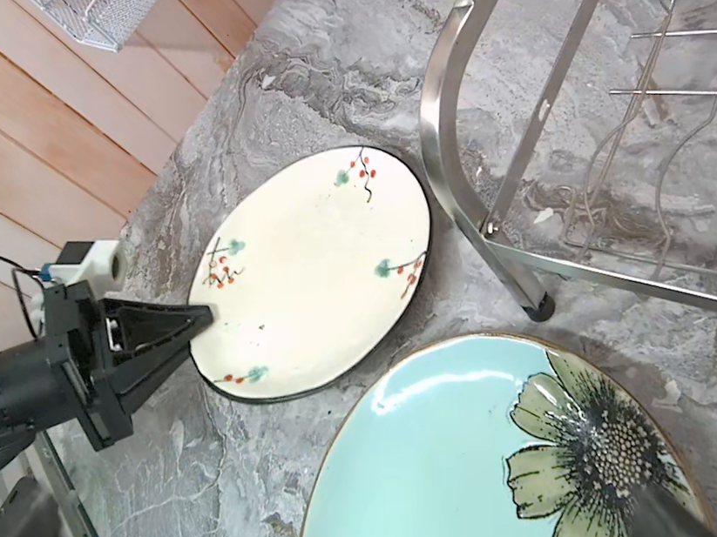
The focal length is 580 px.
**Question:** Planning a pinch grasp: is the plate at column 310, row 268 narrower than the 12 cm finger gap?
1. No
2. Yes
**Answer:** 1

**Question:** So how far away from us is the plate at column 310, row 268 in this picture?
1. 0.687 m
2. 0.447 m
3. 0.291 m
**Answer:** 2

